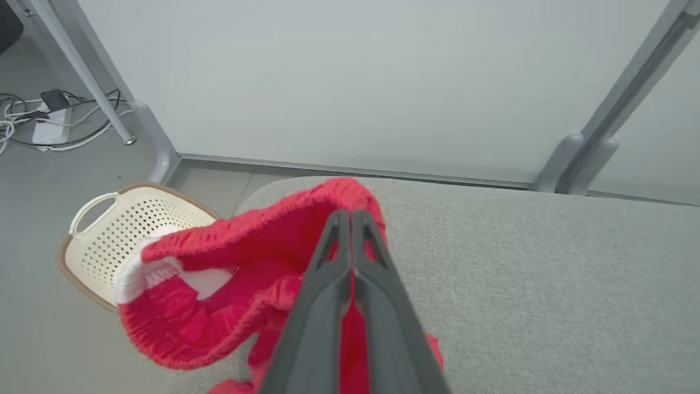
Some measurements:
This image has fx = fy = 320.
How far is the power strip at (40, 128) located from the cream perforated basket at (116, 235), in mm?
Approximately 650mm.
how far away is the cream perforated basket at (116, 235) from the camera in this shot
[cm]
Approximately 70.1cm.
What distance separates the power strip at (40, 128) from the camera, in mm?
Approximately 1014mm.
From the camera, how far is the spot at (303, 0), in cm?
Approximately 50.4cm.
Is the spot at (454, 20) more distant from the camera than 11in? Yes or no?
Yes.
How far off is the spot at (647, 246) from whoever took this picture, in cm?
Approximately 33.7cm.
